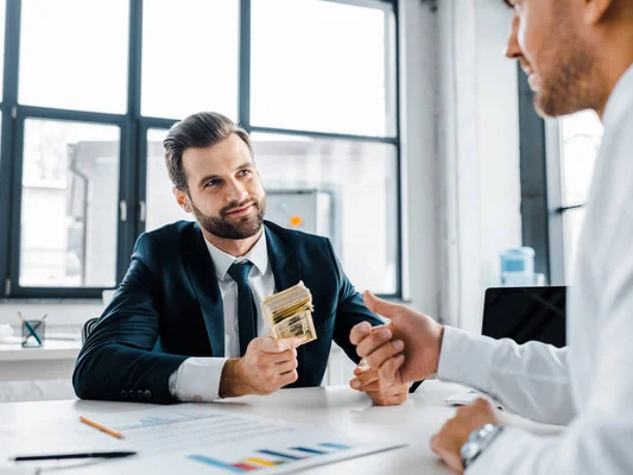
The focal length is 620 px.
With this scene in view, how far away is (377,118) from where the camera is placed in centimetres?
488

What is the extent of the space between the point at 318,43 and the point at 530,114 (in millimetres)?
1654

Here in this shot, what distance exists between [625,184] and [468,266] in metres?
4.04

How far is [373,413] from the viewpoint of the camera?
1.16 meters

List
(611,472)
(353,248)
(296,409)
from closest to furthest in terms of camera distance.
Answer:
(611,472), (296,409), (353,248)

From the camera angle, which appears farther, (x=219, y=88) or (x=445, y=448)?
(x=219, y=88)

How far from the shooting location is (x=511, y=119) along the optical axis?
446 cm

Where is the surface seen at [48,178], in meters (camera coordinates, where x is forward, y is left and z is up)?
(3.90, 1.69, 0.37)

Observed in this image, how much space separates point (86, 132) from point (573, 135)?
3250 millimetres

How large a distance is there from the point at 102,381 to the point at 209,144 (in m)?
0.82

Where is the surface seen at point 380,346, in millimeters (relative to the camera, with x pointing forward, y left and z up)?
(1124, -116, -196)

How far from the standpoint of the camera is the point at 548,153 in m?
4.41

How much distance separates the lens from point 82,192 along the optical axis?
397cm

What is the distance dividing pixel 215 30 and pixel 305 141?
102cm

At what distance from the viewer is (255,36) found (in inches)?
177

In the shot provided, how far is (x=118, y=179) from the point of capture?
158 inches

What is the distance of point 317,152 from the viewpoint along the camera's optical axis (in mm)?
4707

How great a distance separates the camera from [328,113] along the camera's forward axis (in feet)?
15.4

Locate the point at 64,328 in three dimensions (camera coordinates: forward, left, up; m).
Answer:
(3.76, 1.53, -0.55)

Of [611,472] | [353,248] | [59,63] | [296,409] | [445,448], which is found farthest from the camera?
[353,248]

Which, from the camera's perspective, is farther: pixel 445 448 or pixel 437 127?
pixel 437 127

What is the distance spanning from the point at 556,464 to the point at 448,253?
4.19 meters

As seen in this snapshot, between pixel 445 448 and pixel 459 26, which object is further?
pixel 459 26
